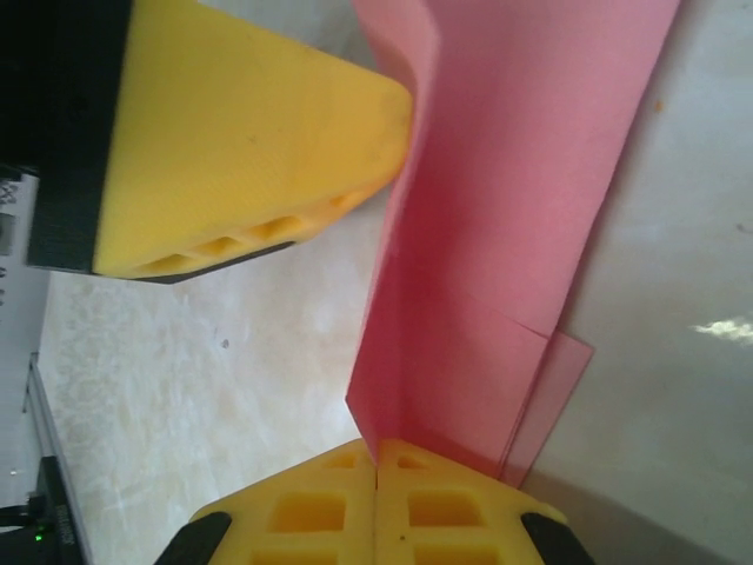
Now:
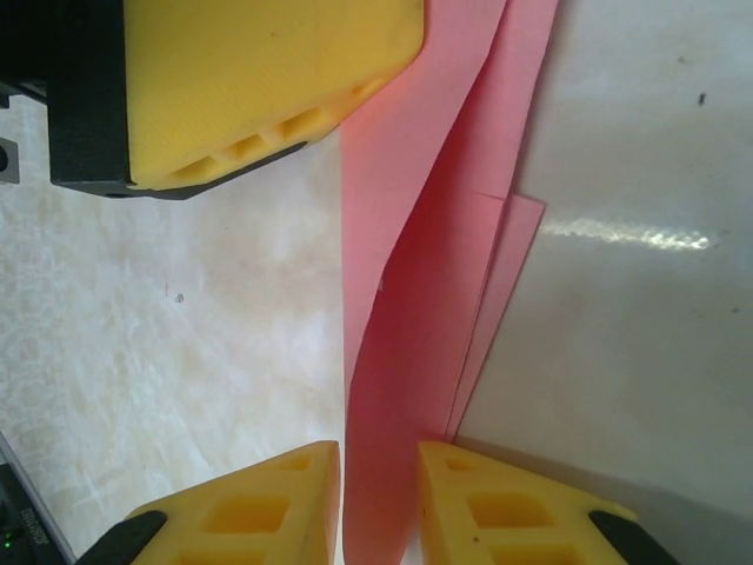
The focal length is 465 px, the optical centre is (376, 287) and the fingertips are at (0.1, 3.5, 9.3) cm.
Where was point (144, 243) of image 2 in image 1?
[203, 284]
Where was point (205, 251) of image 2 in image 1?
[254, 306]
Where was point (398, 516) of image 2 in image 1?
out of view
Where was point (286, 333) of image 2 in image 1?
[316, 405]
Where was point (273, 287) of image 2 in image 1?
[311, 356]
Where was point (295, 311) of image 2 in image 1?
[328, 385]
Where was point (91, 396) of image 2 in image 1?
[134, 414]
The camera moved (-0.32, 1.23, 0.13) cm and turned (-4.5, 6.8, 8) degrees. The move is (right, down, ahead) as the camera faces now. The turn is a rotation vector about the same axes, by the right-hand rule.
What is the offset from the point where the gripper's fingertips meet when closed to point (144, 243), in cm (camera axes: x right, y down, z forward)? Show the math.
In image 1: (203, 284)
Lens distortion: small
Corrected for the turn = (203, 284) rotated by (4.5, -6.8, -8) degrees = (136, 276)
Shift in y = 276 - 243 = 33 px
Pixels from centre = 276 - 287 = -11 px
Depth = (focal length × move down - pixels from centre × move ahead) / shift = (465 × 1.23 - (-11) × 0.13) / 33 = (571.95 - (-1.43)) / 33 = 573.38 / 33 = 17.4 cm
Right of the camera = (x - centre x) × depth / focal length = (144 - 376) × 17.4 / 465 = -8.7 cm
Down from the camera = (y - centre y) × depth / focal length = (243 - 287) × 17.4 / 465 = -1.6 cm
Offset = (right, down, depth) - fingertips = (-8.7, -1.6, 17.4) - (0.1, 3.5, 9.3) = (-8.8, -5.1, 8.1) cm
Is that point where the fingertips would close? no
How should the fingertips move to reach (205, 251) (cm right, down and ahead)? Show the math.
In image 1: (254, 306)
Lens distortion: small
Corrected for the turn = (254, 306) rotated by (4.5, -6.8, -8) degrees = (195, 291)
Shift in y = 291 - 251 = 40 px
Pixels from centre = 291 - 287 = 4 px
Depth = (focal length × move down - pixels from centre × move ahead) / shift = (465 × 1.23 - 4 × 0.13) / 40 = (571.95 - 0.52) / 40 = 571.43 / 40 = 14.3 cm
Right of the camera = (x - centre x) × depth / focal length = (205 - 376) × 14.3 / 465 = -5.3 cm
Down from the camera = (y - centre y) × depth / focal length = (251 - 287) × 14.3 / 465 = -1.1 cm
Offset = (right, down, depth) - fingertips = (-5.3, -1.1, 14.3) - (0.1, 3.5, 9.3) = (-5.4, -4.6, 5.0) cm
Is that point where the fingertips would close? no
